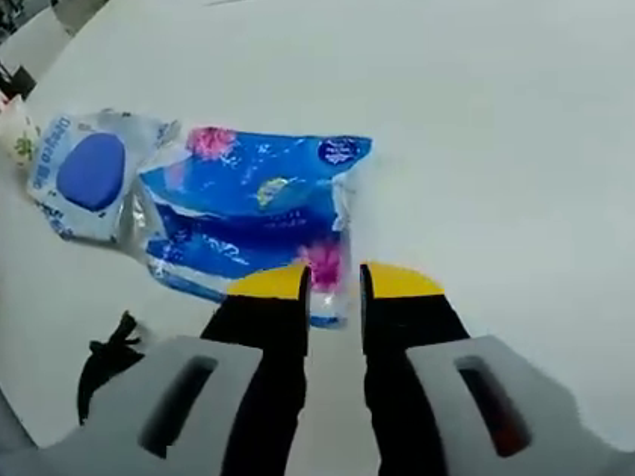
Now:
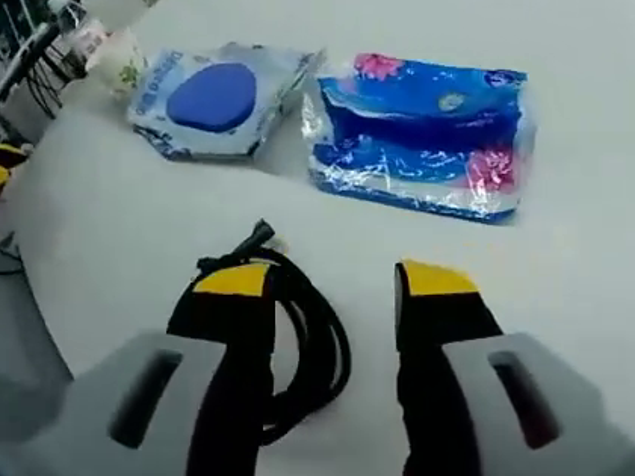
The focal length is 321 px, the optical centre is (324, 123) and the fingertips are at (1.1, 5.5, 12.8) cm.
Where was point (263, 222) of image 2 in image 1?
[127, 314]
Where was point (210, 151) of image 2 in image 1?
[87, 234]
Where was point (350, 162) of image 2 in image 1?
[181, 258]
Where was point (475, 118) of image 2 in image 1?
[287, 218]
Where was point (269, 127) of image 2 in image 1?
[128, 211]
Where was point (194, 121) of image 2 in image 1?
[76, 199]
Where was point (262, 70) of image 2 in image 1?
[130, 141]
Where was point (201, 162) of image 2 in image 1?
[86, 242]
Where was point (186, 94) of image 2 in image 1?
[71, 167]
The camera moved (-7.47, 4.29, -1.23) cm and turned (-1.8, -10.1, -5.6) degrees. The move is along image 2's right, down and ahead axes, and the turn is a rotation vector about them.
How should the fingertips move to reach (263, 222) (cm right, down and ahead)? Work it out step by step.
In image 1: (127, 314)
Lens distortion: too large to triangulate
Depth ≈ 17.6 cm
Right of the camera ≈ -3.5 cm
Down from the camera ≈ 5.7 cm
Offset = (right, down, depth) − fingertips = (-3.5, 5.7, 17.6) − (1.1, 5.5, 12.8) = (-4.6, 0.2, 4.8) cm
Between the fingers? no
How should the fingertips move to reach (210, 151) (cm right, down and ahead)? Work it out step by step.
In image 1: (87, 234)
Lens distortion: too large to triangulate
Depth ≈ 23.8 cm
Right of the camera ≈ -8.9 cm
Down from the camera ≈ 2.2 cm
Offset = (right, down, depth) − fingertips = (-8.9, 2.2, 23.8) − (1.1, 5.5, 12.8) = (-10.0, -3.3, 11.0) cm
Between the fingers? no
